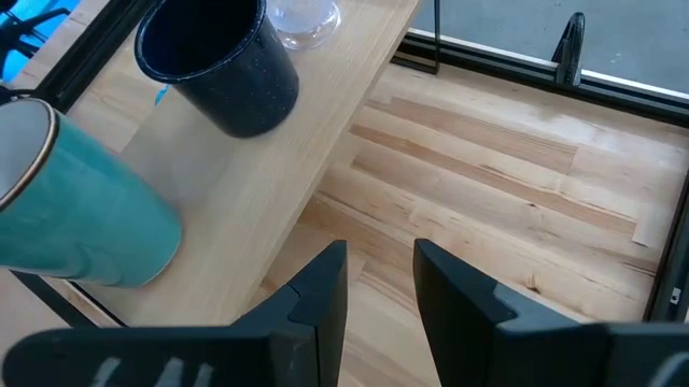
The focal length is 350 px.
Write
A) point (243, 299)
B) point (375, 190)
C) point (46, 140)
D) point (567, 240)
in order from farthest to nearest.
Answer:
1. point (375, 190)
2. point (567, 240)
3. point (243, 299)
4. point (46, 140)

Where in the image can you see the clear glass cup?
(305,22)

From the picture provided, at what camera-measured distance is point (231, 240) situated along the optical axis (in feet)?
0.91

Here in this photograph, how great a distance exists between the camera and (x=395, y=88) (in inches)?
18.55

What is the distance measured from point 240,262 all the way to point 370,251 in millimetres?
170

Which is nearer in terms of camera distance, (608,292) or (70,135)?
(70,135)

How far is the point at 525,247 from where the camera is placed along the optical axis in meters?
0.37

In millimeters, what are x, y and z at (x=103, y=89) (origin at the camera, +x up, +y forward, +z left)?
(181, 596, 428)

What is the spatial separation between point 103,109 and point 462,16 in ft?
1.93

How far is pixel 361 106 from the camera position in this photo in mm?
303

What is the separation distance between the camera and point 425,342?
35.7 centimetres

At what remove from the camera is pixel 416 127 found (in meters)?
0.44

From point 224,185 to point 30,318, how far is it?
0.40 meters

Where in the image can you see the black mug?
(215,59)

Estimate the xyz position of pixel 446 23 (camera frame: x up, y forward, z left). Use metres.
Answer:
(0.239, 0.484, -0.132)

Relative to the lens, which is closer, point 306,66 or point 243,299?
point 243,299

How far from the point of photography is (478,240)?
379 mm

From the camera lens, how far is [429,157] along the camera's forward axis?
0.42 metres

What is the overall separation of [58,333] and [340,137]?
0.27 meters
